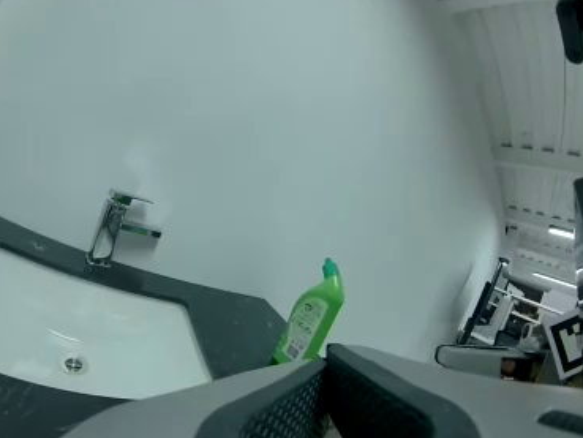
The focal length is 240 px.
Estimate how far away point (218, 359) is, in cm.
37.7
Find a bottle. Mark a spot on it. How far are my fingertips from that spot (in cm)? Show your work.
Where the fingertips would meet: pixel (345, 343), depth ~ 11.0 cm
Bottle: pixel (312, 313), depth ~ 45.5 cm
Ahead = object depth - fingertip depth = 45.5 - 11.0 = 34.5 cm
Right of the fingertips ~ -4.1 cm
Down from the fingertips ~ 10.6 cm
Distance = sqrt(ahead**2 + right**2 + down**2) = sqrt(34.5**2 + (-4.1)**2 + 10.6**2) = 36.3 cm
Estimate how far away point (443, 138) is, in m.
1.42
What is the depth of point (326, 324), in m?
0.45
